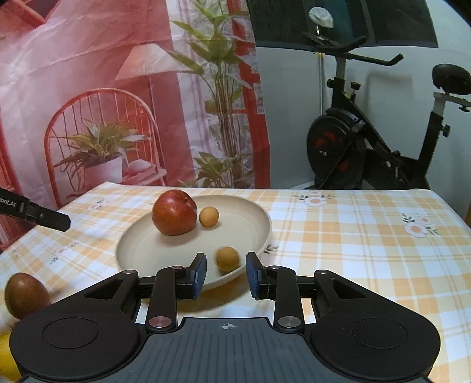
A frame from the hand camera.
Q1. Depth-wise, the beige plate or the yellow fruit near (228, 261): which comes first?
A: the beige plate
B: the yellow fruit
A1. B

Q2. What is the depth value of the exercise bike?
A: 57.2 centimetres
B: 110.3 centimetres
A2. B

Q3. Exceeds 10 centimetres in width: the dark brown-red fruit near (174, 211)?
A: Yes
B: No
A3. B

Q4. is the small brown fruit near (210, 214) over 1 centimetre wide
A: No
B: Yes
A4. B

